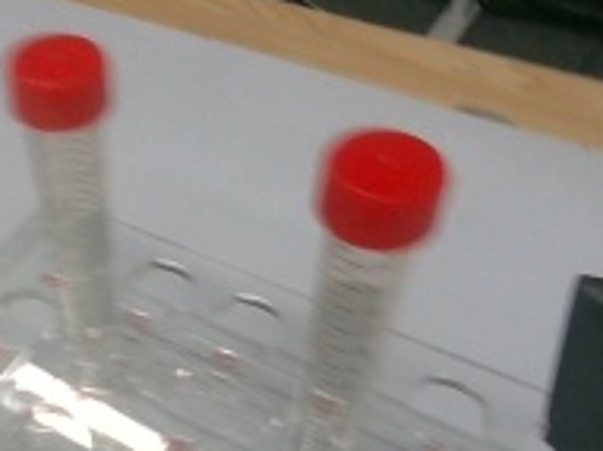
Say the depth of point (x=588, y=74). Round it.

64 inches

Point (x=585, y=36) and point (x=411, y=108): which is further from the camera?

Point (x=585, y=36)

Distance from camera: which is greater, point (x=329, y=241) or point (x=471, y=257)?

Point (x=471, y=257)

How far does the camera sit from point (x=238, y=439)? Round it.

6 inches

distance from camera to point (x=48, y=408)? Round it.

5 inches

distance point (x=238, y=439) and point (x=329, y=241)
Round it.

2 inches

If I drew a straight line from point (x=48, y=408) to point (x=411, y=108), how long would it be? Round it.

10 inches

